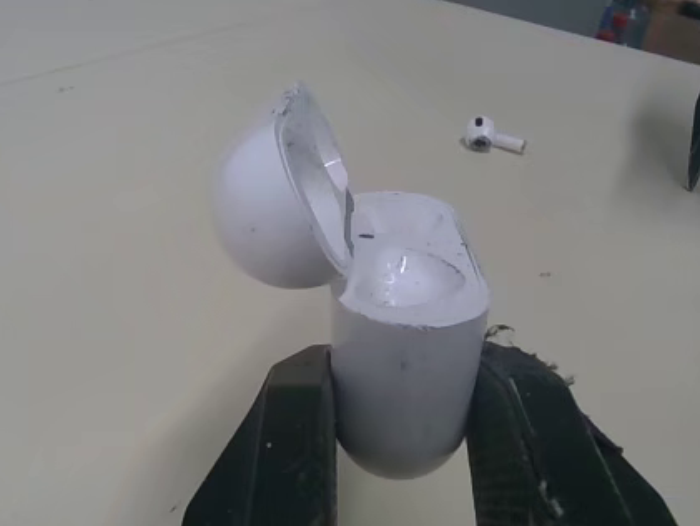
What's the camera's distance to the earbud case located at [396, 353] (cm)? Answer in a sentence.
I'd estimate 8 cm.
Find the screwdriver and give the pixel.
I don't see a screwdriver.
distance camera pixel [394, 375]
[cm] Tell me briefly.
Looks like 8 cm.
